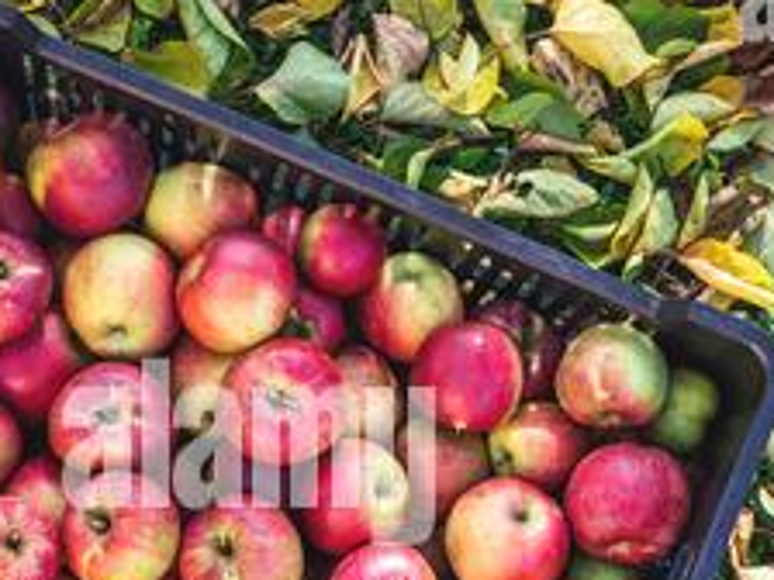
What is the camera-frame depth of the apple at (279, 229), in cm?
234.0
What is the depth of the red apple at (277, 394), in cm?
222.3
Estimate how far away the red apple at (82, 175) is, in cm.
228.7
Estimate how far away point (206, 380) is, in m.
2.30
